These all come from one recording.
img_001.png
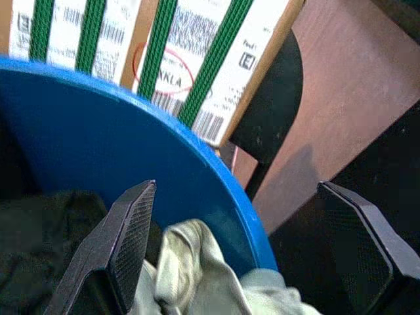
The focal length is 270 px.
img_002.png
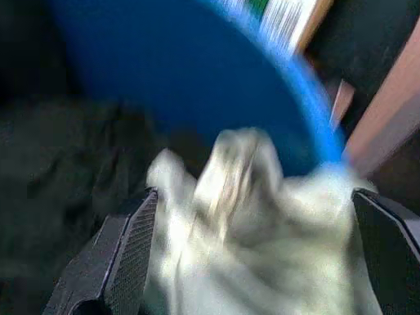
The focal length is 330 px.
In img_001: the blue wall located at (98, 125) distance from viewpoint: 220 mm
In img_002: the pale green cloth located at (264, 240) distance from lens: 121 mm
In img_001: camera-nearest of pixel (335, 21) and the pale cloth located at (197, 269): the pale cloth located at (197, 269)
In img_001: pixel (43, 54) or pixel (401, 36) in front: pixel (43, 54)
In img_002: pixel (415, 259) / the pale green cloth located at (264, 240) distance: 55 mm
